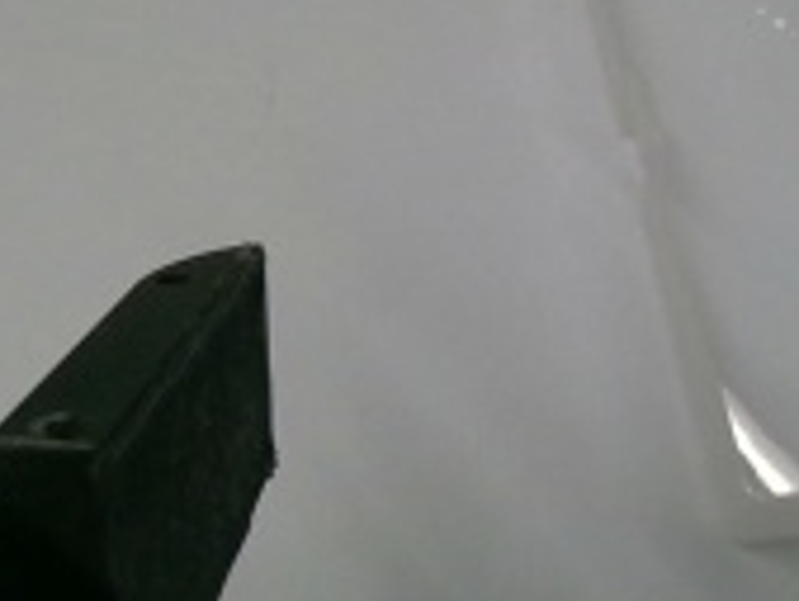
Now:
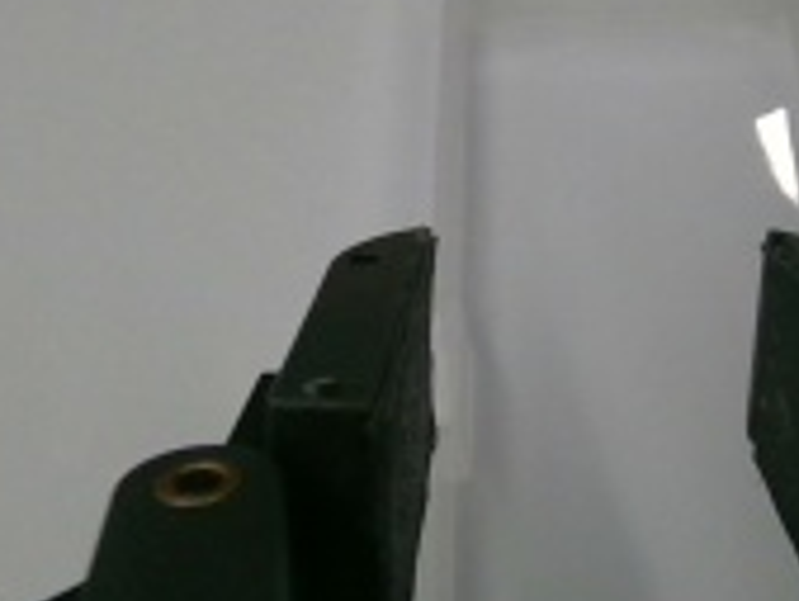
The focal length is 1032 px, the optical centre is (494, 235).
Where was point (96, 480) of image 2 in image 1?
out of view
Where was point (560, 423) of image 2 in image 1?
[105, 300]
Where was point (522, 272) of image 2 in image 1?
[62, 205]
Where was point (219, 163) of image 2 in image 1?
out of view
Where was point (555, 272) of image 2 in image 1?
[89, 198]
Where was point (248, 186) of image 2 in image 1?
out of view
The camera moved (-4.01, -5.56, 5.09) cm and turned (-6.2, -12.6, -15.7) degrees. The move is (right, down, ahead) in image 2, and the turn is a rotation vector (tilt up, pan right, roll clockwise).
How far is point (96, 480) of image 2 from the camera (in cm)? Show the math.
Match in image 1: out of view, so can't triangulate
Estimated depth ≈ 16.7 cm
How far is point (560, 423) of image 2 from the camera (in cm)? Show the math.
Match in image 1: (105, 300)
Lens distortion: small
Without the rotation = (105, 300) rotated by (6.2, 12.6, 15.7) degrees = (357, 116)
Shift in y = 116 − 423 = -307 px
Pixels from centre = 116 − 235 = -119 px
Depth = (focal length × move down − pixels from centre × move ahead) / shift = (1032 × (-5.56) − (-119) × 5.09) / (-307) = (-5737.92 − (-605.71)) / (-307) = -5132.21 / (-307) = 16.7 cm
